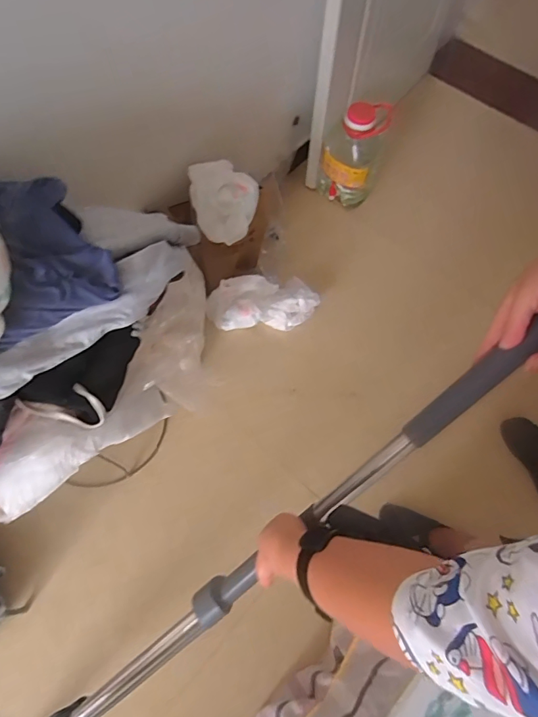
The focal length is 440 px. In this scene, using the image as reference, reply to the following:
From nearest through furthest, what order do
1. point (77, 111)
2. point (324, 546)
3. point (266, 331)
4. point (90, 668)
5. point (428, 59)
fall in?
point (324, 546) → point (77, 111) → point (90, 668) → point (266, 331) → point (428, 59)

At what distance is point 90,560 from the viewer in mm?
1060

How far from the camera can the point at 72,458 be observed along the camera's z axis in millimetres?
714

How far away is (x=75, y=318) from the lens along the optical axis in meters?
0.643

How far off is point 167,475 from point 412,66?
1.654m

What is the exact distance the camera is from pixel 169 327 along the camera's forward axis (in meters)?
0.841

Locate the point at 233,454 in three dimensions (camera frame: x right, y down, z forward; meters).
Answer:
(-0.095, 0.254, 1.162)

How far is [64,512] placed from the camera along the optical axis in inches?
42.37

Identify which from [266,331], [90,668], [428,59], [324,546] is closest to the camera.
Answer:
[324,546]

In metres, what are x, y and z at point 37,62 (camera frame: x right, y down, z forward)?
(-0.356, -0.455, 0.678)

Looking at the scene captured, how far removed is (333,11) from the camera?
1.012 meters

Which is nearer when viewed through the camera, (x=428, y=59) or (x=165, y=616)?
(x=165, y=616)

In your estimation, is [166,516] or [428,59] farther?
[428,59]

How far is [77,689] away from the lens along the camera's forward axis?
0.963m

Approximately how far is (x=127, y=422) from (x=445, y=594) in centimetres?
61.6

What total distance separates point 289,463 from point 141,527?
0.405 metres

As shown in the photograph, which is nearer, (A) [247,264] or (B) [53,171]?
(B) [53,171]

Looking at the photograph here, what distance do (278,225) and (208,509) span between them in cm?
86.7

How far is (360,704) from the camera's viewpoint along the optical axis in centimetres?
67.8

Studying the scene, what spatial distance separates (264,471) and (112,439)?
1.659 ft

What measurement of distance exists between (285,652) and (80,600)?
19.29 inches

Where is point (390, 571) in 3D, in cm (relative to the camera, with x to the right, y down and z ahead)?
(9.6, 16.8, 34.7)

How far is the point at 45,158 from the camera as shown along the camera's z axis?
851 millimetres
